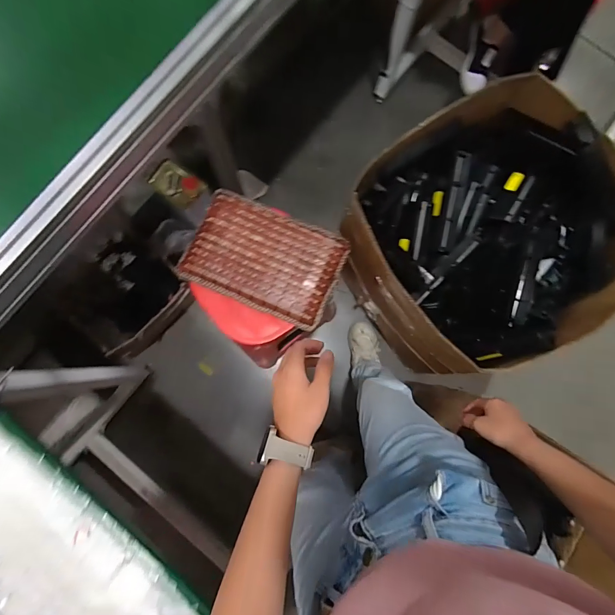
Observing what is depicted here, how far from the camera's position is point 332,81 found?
1591 mm

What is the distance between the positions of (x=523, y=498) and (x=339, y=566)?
20.6 cm

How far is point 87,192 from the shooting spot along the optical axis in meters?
0.566

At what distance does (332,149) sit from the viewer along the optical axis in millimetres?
1385

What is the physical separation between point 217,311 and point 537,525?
0.679 metres

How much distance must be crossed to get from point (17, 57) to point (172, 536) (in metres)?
1.468

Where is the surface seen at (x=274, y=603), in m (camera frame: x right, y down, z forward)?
(-0.032, 0.278, 0.333)

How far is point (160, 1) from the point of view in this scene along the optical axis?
55.61 inches

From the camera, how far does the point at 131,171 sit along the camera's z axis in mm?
615

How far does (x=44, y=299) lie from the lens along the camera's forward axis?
42.33 inches

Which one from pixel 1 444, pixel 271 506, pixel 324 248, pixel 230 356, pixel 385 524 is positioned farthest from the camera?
pixel 230 356

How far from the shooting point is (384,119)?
4.859 ft

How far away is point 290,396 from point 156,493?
1.029 metres

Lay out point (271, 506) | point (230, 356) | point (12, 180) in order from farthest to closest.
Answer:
point (230, 356) → point (12, 180) → point (271, 506)

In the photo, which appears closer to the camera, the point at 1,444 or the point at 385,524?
the point at 385,524

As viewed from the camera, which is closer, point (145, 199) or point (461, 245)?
point (461, 245)

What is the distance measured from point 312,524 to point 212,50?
779mm

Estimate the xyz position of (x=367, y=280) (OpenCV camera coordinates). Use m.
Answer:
(0.166, -0.074, 1.012)

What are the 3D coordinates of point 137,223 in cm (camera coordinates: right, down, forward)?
(-54.9, -27.1, 115.6)

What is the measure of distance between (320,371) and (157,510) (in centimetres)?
105.6

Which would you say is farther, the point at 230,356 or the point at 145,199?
the point at 230,356

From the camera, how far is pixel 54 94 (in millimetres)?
1105

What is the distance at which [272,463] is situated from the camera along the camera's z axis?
38.0 centimetres
